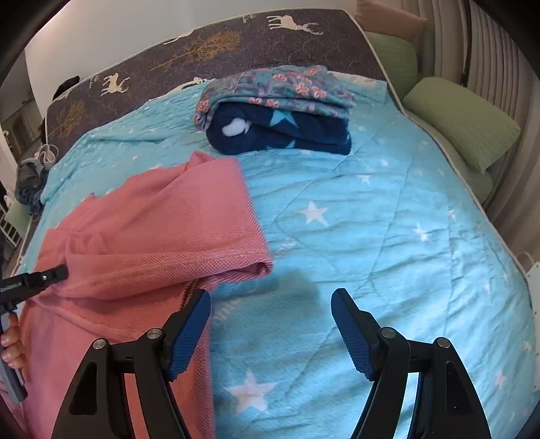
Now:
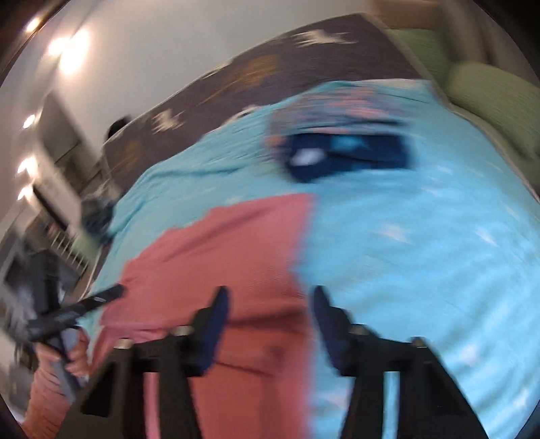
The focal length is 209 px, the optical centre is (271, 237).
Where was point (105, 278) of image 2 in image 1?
[32, 251]
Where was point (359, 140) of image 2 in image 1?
[295, 116]
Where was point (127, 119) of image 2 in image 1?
[77, 79]
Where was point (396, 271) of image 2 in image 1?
[311, 254]
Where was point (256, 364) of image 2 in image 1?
hidden
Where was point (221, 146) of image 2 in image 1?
[159, 115]
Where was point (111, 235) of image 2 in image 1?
[42, 204]
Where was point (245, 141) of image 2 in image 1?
[183, 112]
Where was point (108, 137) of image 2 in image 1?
[55, 96]
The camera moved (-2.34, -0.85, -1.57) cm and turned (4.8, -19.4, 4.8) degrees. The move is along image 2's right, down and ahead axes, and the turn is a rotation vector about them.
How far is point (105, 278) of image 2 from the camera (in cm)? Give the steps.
Same point in image 1: (32, 251)
Lens distortion: too large to triangulate
Depth ~ 66.7 cm
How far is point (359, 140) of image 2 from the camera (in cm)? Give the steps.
Same point in image 1: (295, 116)
Lens distortion: too large to triangulate
Depth ~ 23.1 cm
